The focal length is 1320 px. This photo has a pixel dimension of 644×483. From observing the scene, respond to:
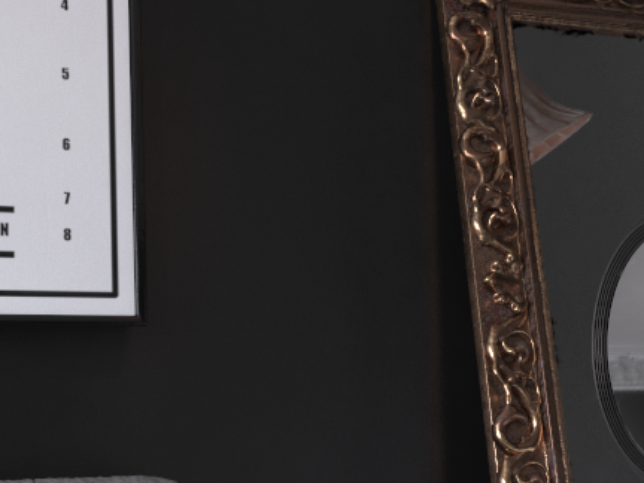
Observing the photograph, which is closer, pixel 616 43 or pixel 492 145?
pixel 492 145

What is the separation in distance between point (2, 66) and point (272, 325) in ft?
1.84

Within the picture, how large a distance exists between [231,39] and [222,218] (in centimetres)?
30

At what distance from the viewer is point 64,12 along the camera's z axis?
1981mm

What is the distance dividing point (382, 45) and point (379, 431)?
648 mm

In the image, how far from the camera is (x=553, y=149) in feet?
7.39

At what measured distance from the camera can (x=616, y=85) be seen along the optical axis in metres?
2.34

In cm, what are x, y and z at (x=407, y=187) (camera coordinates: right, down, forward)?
(14, -9, 219)

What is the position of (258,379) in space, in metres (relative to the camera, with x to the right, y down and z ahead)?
(-0.10, 0.21, 2.03)

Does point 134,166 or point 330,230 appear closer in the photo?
point 134,166

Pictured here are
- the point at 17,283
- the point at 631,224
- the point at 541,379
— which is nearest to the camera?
the point at 17,283

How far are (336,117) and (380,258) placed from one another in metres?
0.24

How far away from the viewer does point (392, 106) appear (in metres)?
2.22

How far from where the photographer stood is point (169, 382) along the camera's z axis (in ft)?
6.48

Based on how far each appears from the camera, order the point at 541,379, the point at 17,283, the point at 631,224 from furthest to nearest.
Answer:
the point at 631,224 → the point at 541,379 → the point at 17,283

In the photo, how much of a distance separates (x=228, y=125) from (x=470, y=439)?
64 centimetres

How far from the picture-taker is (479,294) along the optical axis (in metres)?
2.11

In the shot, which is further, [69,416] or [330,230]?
[330,230]

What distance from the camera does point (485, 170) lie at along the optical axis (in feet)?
7.16

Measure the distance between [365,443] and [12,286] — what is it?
1.97ft

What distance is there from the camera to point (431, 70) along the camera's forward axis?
2.26 m

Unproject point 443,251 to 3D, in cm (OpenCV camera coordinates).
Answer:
(20, 2, 219)

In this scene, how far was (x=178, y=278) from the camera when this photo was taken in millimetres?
2012
